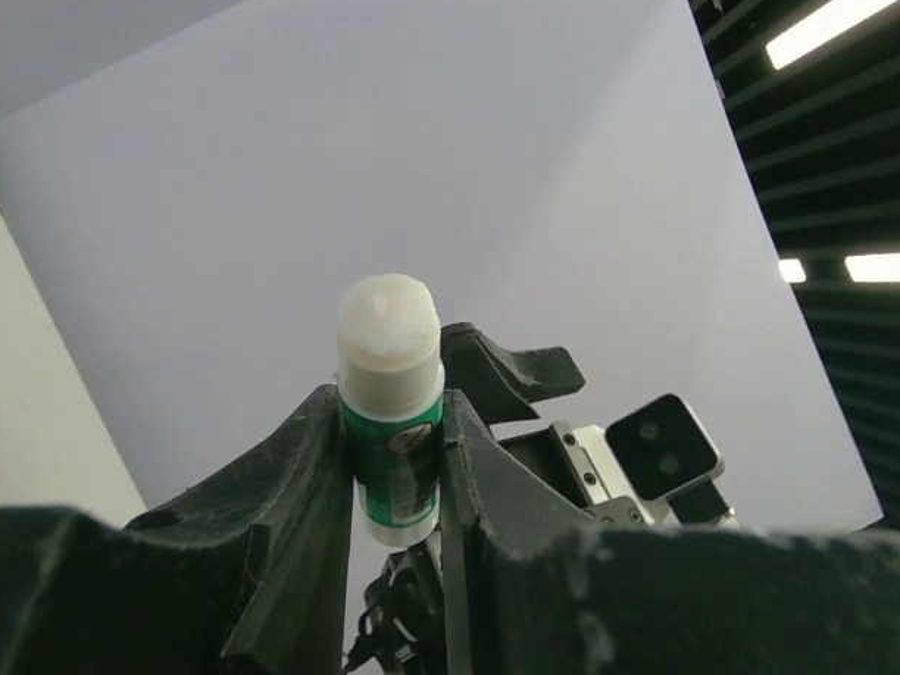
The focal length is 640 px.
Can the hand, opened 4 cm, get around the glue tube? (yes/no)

Yes.

